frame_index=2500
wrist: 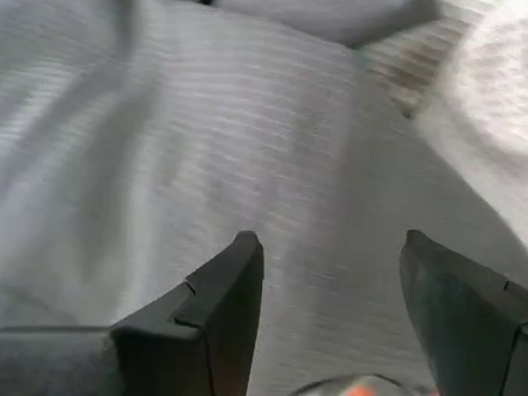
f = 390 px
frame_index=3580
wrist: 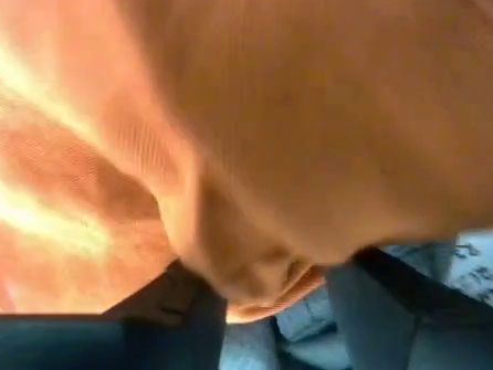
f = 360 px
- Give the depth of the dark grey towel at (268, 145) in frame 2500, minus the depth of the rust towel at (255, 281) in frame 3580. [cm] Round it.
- 5 centimeters
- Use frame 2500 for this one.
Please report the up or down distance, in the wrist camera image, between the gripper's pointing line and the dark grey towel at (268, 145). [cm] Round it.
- Up: 2 centimeters
